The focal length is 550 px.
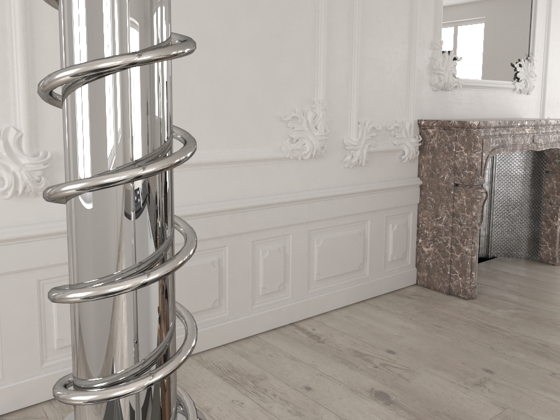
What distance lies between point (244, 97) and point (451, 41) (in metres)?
1.99

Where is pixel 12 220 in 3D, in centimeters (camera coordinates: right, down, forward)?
(-113, 4, 231)

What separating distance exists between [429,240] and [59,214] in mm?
2628

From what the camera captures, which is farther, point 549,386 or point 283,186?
point 283,186

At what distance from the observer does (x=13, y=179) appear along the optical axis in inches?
88.0

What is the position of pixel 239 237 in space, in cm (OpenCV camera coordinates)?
(-23, 15, 307)

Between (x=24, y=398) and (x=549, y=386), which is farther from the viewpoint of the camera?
(x=549, y=386)

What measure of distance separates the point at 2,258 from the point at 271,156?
1.47 meters

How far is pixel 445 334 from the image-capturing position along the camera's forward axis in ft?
10.8

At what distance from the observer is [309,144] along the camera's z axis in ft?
10.7

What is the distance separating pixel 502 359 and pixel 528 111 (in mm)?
2819

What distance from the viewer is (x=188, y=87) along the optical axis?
2.74 metres

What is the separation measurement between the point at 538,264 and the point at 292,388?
3.03 metres

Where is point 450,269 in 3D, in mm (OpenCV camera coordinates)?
(1209, 422, 3942)

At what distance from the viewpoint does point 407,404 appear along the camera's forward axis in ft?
8.30

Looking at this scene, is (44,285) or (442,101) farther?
(442,101)

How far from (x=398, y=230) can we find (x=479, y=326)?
862 mm

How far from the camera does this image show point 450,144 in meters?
3.80

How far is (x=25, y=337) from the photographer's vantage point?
2417mm

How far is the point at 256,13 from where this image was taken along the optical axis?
2927 mm

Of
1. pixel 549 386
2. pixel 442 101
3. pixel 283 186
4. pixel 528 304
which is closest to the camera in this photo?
pixel 549 386

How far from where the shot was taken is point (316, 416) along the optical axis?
7.97ft

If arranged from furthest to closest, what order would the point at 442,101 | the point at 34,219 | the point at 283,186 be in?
the point at 442,101, the point at 283,186, the point at 34,219
